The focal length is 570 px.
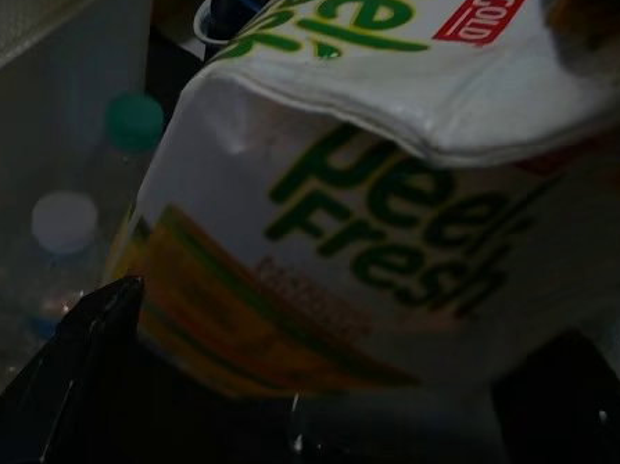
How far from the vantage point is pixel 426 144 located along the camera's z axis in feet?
0.207

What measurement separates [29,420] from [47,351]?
0.014m

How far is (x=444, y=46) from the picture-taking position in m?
0.078

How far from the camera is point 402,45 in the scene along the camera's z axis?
8.7cm

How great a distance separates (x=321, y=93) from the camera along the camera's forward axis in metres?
0.071

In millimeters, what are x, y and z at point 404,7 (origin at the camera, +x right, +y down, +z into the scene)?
(16, -39, 99)

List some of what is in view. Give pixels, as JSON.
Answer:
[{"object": "carton", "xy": [400, 158]}]

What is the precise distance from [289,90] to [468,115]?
23mm

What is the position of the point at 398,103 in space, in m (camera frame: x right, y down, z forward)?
(0.010, -0.015, 0.066)

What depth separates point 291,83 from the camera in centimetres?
7.3

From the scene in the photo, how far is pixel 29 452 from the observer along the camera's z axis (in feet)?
0.219

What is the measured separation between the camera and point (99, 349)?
0.083 metres

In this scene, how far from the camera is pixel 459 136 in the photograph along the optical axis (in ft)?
0.202
